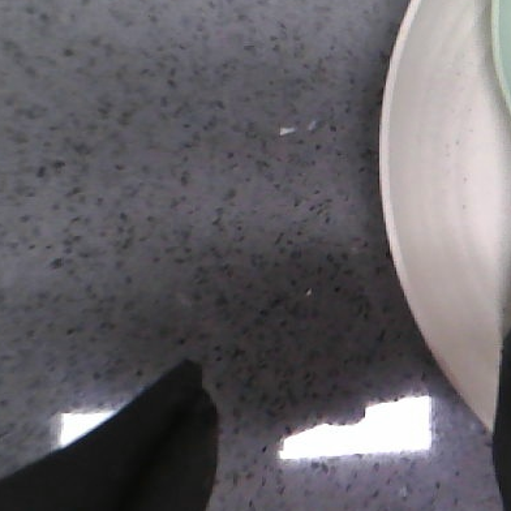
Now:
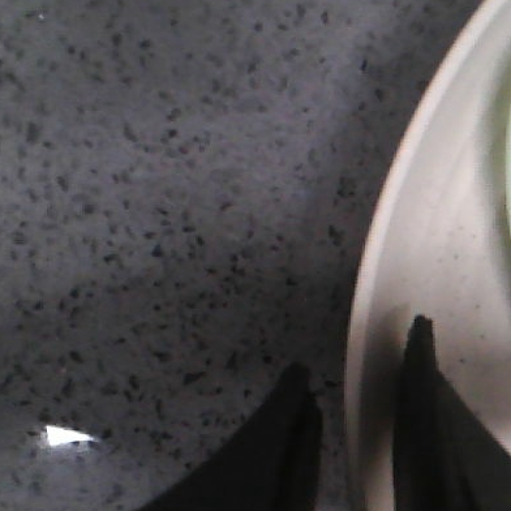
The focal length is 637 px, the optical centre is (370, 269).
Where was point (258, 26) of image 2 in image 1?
out of view
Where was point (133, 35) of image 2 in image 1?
out of view
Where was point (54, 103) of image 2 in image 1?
out of view
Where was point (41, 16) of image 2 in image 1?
out of view
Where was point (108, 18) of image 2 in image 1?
out of view
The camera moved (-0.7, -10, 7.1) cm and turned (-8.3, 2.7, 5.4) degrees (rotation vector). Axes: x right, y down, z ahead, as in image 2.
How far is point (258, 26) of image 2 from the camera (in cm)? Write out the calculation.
In image 1: out of view, so can't triangulate
Estimated depth ≈ 13.2 cm
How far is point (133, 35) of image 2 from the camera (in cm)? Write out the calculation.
In image 1: out of view, so can't triangulate
Estimated depth ≈ 12.7 cm
